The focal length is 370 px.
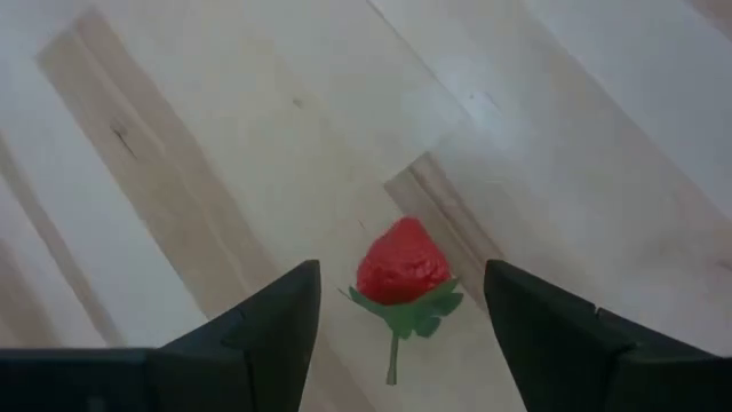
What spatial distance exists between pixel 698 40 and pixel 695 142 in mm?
38

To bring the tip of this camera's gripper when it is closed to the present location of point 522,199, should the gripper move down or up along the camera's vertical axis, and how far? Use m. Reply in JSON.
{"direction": "up", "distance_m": 0.022}

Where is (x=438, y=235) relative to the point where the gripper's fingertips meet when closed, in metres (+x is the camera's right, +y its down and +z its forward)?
(0.017, -0.008, 0.035)

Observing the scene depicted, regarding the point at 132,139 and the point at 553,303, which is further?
the point at 132,139

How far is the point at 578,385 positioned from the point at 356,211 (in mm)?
98

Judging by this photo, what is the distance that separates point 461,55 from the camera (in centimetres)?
14.7

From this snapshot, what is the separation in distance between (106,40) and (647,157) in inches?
9.13

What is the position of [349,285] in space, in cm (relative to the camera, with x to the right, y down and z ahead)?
(-0.7, 3.0, 14.7)

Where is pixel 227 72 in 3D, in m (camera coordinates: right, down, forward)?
(-0.061, -0.059, 0.159)

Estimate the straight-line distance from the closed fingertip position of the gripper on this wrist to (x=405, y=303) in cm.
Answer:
1.6

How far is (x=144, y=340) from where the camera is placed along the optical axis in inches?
6.17

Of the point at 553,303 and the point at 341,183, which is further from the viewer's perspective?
the point at 341,183

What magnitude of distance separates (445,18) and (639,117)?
0.272 ft

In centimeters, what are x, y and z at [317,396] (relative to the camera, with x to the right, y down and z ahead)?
(-2.0, 7.4, 14.6)

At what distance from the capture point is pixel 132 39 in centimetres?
16.6

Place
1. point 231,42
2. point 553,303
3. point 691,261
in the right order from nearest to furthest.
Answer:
point 553,303, point 691,261, point 231,42

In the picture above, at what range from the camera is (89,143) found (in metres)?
0.166

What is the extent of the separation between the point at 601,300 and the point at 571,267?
0.052 ft

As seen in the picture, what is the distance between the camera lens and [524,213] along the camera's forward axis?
141mm

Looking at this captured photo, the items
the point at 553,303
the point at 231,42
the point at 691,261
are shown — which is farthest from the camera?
the point at 231,42

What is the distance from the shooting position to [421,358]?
0.142 metres

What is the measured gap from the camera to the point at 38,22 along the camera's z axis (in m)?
0.172

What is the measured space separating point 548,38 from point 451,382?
13.8 centimetres

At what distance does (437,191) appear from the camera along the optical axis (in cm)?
14.5

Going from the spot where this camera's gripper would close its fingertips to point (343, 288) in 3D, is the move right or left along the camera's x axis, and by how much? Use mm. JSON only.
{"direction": "left", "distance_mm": 20}

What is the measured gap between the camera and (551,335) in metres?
0.072

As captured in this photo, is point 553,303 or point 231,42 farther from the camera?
point 231,42
